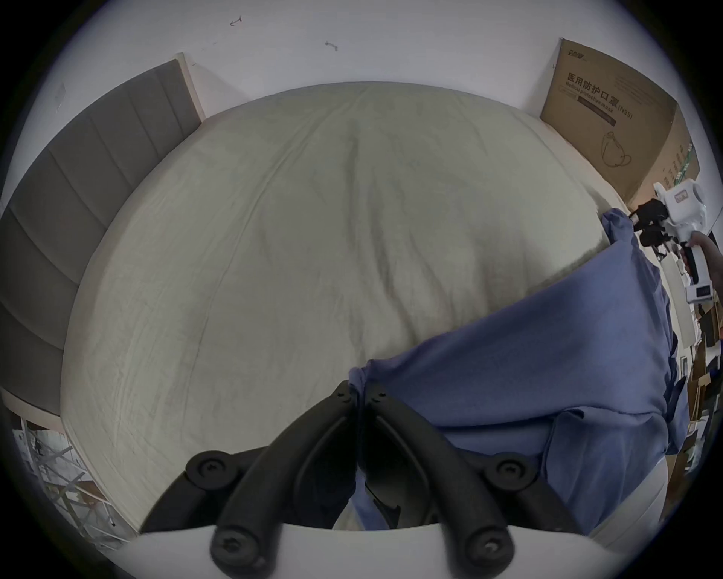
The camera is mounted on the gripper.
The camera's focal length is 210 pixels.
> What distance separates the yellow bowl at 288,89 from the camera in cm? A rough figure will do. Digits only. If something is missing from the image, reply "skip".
skip
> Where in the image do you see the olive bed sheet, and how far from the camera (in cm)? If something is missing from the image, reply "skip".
306,243, 17 centimetres
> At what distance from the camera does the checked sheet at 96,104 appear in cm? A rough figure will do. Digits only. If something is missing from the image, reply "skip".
skip
